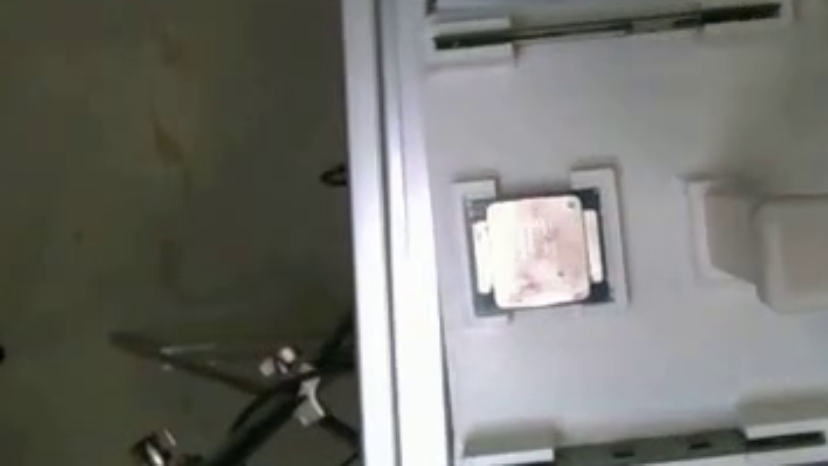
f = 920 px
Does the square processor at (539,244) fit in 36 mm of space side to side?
Nope.
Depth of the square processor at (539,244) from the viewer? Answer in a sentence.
The camera sees the square processor at (539,244) at a depth of 36.2 cm.
